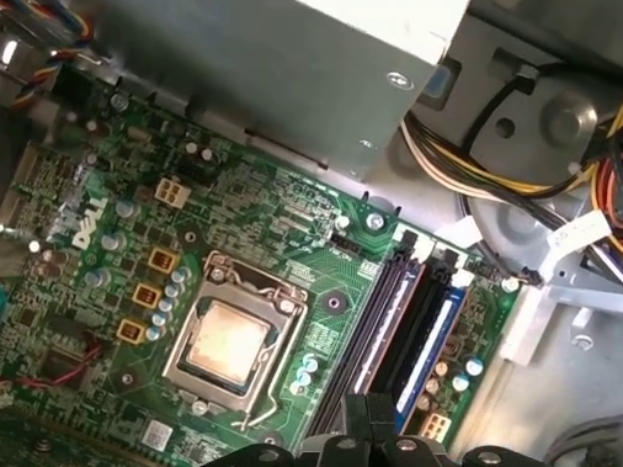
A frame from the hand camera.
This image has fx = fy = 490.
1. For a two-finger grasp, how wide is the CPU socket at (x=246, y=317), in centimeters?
Approximately 5.1 centimeters
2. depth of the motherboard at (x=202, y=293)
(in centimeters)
Approximately 22.8 centimeters
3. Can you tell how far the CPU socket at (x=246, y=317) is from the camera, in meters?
Approximately 0.228 meters
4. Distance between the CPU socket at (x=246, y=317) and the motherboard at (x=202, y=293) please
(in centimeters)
Approximately 2.3 centimeters
